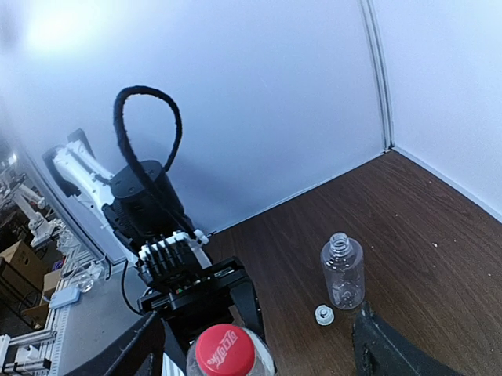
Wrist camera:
### Which way in the image would the red cap at (223, 348) need to slide to cover the white cap at (325, 316), left or right?
right

### Dragging the mouse pointer from the red cap at (223, 348) to the bottle at (342, 260) in this image, which way would it move, left or right?
right

### After mirroring the image top-to-bottom, is the bottle at (342, 260) on the left or right side?
right

### If a point cloud filter discards everything beyond a cutoff distance, which of the red cap at (223, 348) or the white cap at (325, 316) could survive while the other is cut?
the red cap

### If the white cap at (325, 316) and the red cap at (223, 348) were towed in a line straight toward the camera, would the white cap at (325, 316) be in front?
no

